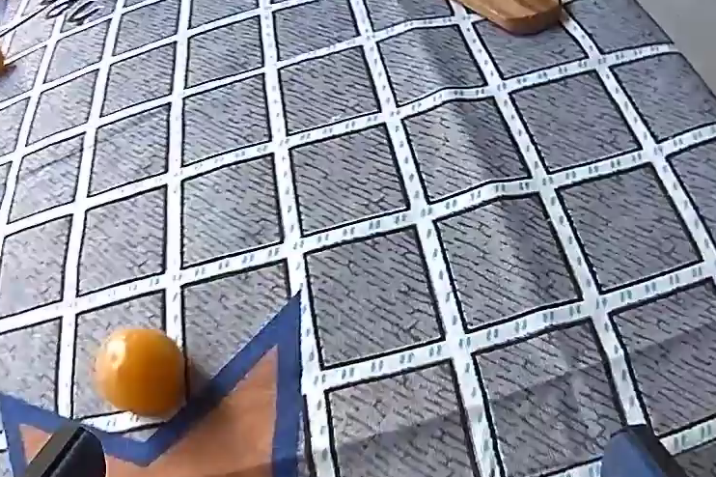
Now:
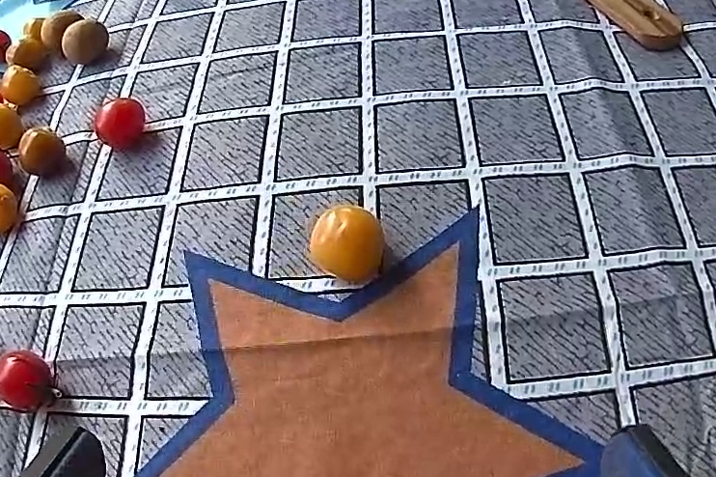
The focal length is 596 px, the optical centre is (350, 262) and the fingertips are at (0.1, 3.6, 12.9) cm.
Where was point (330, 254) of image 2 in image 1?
[117, 389]
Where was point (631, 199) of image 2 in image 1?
[501, 245]
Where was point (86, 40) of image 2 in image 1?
out of view
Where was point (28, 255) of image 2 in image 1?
out of view
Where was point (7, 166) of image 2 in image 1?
out of view
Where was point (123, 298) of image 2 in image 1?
out of view
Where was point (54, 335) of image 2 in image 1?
out of view
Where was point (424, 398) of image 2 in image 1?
out of view
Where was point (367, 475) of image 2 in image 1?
out of view
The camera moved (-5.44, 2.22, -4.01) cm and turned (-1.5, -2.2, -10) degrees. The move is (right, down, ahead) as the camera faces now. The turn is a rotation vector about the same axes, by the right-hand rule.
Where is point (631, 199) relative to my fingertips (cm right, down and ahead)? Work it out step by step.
Same point in image 1: (501, 245)
Lens distortion: too large to triangulate
Estimated depth ≈ 20.0 cm
Right of the camera ≈ 10.3 cm
Down from the camera ≈ -2.3 cm
Offset = (right, down, depth) - fingertips = (10.3, -2.3, 20.0) - (0.1, 3.6, 12.9) = (10.2, -5.9, 7.1) cm
Would the fingertips close on that exact spot? no
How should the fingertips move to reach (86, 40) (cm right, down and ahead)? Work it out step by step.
Same point in image 1: out of view, so can't triangulate
Estimated depth ≈ 27.2 cm
Right of the camera ≈ -13.7 cm
Down from the camera ≈ -11.6 cm
Offset = (right, down, depth) - fingertips = (-13.7, -11.6, 27.2) - (0.1, 3.6, 12.9) = (-13.8, -15.2, 14.3) cm
Would the fingertips close on that exact spot? no
